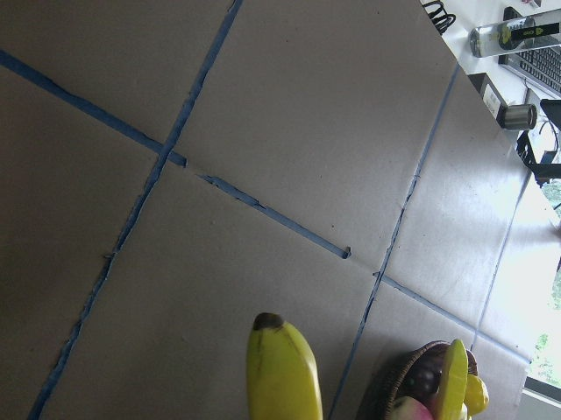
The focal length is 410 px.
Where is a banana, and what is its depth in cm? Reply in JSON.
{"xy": [283, 352], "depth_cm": 28.2}
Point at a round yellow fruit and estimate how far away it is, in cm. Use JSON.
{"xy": [476, 398], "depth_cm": 73.9}
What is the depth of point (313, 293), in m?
0.545
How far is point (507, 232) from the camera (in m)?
0.925
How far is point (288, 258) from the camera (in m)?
0.510
